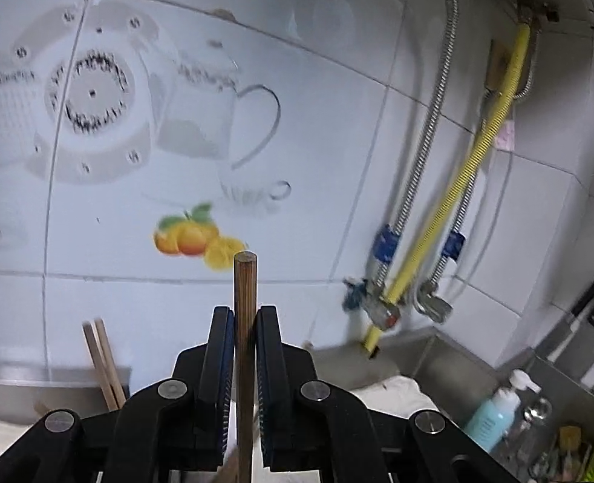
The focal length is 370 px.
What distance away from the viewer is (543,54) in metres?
0.491

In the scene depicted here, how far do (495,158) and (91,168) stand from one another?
617 millimetres

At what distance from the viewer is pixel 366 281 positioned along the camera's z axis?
0.506 m

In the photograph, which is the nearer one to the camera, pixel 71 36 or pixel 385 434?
pixel 385 434

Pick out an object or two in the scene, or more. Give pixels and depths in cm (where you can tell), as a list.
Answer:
- chopstick (244, 392)
- tiled wall (187, 41): 26.6 cm

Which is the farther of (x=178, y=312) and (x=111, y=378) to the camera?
(x=178, y=312)

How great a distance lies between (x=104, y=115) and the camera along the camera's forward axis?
255 mm

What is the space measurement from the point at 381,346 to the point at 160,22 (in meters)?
0.537

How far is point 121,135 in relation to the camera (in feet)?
0.884

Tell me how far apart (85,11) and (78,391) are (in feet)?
1.148

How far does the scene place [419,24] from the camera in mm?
398

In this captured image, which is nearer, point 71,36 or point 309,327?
point 71,36

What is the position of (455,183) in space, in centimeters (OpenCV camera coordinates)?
(20.7, -7.1, 45.0)

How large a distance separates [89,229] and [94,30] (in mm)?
168

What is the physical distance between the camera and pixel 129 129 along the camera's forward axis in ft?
0.888

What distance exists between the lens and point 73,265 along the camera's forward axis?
0.287m

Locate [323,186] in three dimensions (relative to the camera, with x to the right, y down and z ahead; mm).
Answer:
(29, -60, 407)

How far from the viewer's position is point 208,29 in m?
0.271
